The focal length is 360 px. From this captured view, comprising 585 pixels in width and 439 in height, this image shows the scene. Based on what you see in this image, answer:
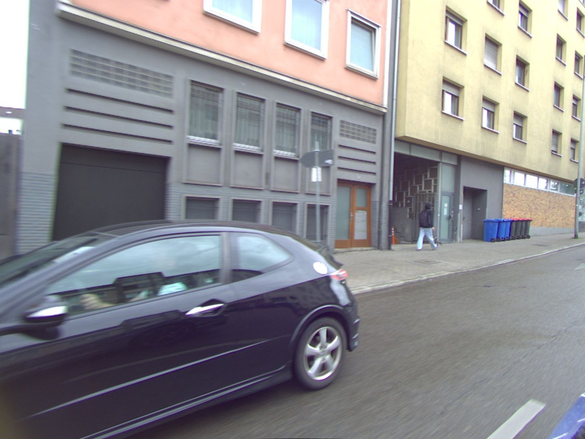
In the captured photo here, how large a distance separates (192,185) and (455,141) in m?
11.2

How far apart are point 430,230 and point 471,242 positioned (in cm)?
403

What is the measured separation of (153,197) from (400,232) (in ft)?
39.6

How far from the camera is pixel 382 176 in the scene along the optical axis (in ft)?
42.5

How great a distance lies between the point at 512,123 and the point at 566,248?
21.0 ft

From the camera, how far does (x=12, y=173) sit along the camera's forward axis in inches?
275

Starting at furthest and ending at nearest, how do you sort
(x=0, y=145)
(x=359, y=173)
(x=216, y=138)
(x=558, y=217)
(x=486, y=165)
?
(x=558, y=217), (x=486, y=165), (x=359, y=173), (x=216, y=138), (x=0, y=145)

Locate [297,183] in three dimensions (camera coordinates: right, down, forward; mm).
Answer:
(158, -1033, 10837)

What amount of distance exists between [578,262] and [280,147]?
398 inches

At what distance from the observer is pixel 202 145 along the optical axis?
9.15 metres

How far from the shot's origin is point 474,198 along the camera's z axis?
18304mm

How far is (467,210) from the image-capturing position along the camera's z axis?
17985 mm

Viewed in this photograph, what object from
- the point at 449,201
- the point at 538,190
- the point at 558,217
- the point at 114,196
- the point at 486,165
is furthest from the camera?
the point at 558,217

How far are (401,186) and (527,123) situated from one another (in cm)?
835

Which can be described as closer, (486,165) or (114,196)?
(114,196)

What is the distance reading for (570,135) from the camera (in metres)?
22.5

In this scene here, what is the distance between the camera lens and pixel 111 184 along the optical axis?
823 centimetres

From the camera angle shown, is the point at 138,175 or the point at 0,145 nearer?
the point at 0,145

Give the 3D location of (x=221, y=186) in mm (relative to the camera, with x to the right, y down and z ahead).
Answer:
(-1814, -834, 9397)

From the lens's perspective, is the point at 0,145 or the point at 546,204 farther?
the point at 546,204

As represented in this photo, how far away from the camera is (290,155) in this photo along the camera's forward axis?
10581 millimetres

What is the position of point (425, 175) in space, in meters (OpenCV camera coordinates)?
(6.03, -1.91, 16.28)

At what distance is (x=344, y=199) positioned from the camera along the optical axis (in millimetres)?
12404
